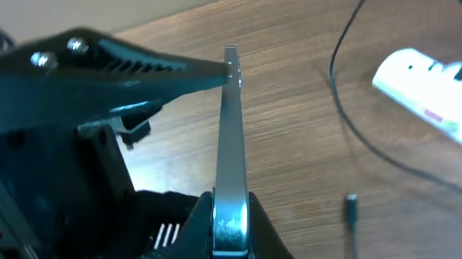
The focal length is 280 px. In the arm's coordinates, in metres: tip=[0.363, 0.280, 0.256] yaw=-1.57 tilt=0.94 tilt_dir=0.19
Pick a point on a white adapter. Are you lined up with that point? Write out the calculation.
White adapter: at (459, 105)
Spot straight below the gripper: (228, 205)
Offset right in the image ≈ 0.190 m
Offset up in the image ≈ 0.120 m
Image right, in the arm's axes = (cos(yaw), sin(yaw)) = (cos(-1.57), sin(-1.57)) = (0.001, -1.000)
Image up, in the arm's axes = (-sin(yaw), cos(yaw)) = (1.000, 0.001)
Move = offset right × image right + offset up × image up = 0.190 × (0.001, -1.000) + 0.120 × (1.000, 0.001) = (0.120, -0.190) m
New position = tip + move = (0.363, 0.280) + (0.120, -0.190) = (0.483, 0.090) m
Length of the move = √(0.120² + (-0.190)²) = 0.225 m
Lined up (within 0.02 m)? 0.225 ≥ 0.02, so no
